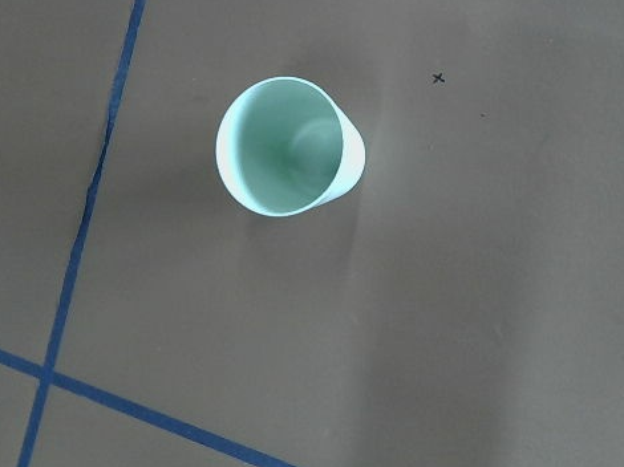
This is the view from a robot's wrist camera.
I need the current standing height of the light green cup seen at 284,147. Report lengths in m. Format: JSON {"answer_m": 0.078}
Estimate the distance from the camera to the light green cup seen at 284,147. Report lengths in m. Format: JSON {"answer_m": 0.412}
